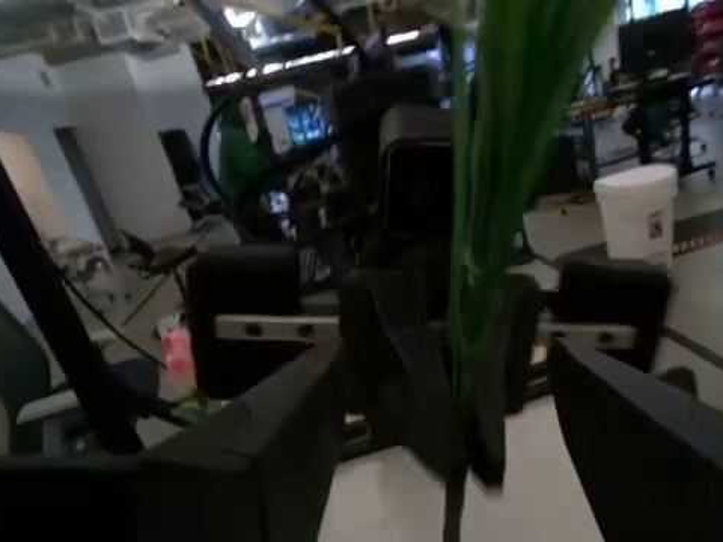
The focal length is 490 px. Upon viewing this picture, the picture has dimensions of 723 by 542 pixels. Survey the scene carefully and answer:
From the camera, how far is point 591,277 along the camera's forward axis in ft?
0.619

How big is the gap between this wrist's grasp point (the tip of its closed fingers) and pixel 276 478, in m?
0.054

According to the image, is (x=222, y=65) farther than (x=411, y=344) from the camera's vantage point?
Yes

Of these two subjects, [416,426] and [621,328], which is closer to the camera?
[416,426]

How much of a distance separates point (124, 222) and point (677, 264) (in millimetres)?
5273

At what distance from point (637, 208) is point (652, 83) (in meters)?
2.234

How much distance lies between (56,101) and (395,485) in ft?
18.564

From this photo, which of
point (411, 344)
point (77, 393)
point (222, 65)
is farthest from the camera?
point (222, 65)

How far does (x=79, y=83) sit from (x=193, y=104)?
1.069 meters

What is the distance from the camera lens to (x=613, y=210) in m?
2.803

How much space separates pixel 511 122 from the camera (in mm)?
82

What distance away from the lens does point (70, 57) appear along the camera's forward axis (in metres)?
5.101

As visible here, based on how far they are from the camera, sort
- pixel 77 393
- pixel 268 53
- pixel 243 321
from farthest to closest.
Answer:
pixel 268 53 → pixel 77 393 → pixel 243 321

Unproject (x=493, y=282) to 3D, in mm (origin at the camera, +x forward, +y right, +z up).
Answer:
(98, 27, -2)

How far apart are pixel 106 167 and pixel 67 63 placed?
1.037 metres

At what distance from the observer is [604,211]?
286.5 cm

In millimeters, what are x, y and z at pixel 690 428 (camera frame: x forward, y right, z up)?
(61, 44, -21)

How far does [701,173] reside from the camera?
14.479ft

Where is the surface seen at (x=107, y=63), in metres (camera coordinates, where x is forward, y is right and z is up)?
(5.179, -2.552, 2.097)

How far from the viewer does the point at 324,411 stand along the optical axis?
0.086 metres

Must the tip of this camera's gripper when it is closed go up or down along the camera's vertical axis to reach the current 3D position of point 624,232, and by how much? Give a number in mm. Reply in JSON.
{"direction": "up", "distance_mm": 252}

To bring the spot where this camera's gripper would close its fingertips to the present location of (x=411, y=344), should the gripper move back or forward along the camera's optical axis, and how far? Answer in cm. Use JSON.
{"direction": "forward", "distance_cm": 4.3}

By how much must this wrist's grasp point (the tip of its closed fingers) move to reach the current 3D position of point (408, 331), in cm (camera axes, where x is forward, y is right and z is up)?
(4.8, -0.5, -0.1)

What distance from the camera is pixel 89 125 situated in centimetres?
527.2

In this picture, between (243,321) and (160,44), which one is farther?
(160,44)

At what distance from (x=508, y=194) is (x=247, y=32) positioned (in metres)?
5.287

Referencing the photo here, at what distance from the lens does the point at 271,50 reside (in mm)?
4813
